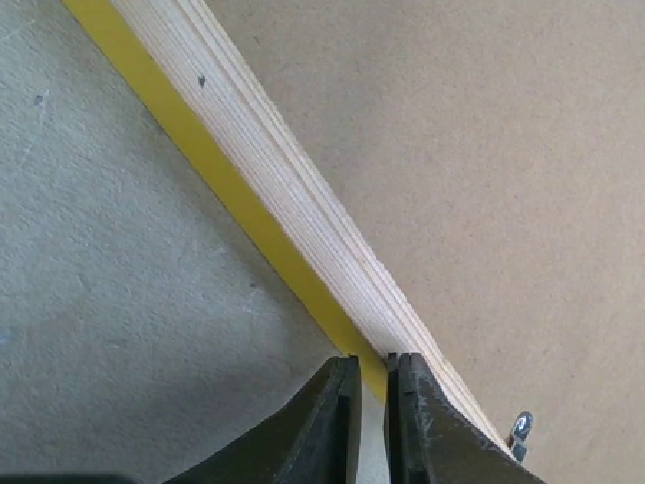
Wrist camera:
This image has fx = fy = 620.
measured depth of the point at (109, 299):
13.2 cm
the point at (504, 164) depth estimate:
18.0 cm
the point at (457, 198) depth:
17.0 cm
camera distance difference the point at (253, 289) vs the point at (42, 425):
2.1 cm
